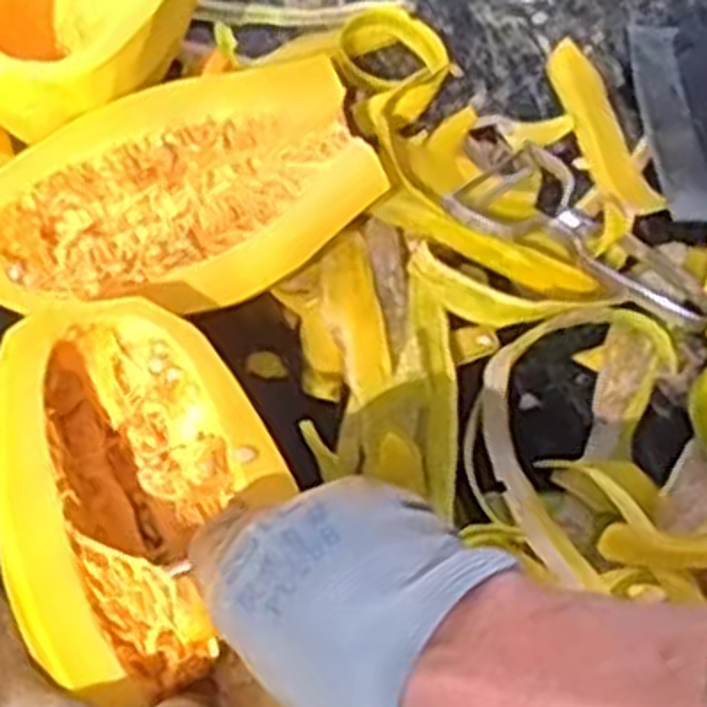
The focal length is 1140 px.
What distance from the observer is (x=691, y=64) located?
0.73 meters

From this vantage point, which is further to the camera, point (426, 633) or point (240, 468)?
point (240, 468)

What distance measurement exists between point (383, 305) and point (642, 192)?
6.66 inches

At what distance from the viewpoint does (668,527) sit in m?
0.56

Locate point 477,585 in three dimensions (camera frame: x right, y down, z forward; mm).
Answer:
(40, 77, 383)

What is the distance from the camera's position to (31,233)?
21.66 inches

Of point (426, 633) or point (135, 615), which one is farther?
point (135, 615)

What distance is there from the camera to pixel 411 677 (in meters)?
0.37

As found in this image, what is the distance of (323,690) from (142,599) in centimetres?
9.5

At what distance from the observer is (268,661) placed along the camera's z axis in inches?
15.29

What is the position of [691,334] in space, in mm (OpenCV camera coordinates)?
(171, -9, 616)

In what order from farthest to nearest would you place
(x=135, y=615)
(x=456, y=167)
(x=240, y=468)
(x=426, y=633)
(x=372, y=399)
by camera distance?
(x=456, y=167) → (x=372, y=399) → (x=240, y=468) → (x=135, y=615) → (x=426, y=633)

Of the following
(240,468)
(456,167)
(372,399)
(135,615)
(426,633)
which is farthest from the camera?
(456,167)

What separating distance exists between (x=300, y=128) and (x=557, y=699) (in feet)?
1.15

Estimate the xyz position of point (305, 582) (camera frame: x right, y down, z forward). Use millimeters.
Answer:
(-16, 78, 386)

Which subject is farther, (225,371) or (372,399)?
(372,399)

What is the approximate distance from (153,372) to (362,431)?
12.3 cm

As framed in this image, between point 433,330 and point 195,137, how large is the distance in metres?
0.16

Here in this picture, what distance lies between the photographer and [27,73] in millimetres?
561

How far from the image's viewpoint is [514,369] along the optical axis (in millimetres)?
602

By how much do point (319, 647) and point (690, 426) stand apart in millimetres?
294

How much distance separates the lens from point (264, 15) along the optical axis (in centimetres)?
72.2

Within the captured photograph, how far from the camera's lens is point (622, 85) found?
2.370 feet
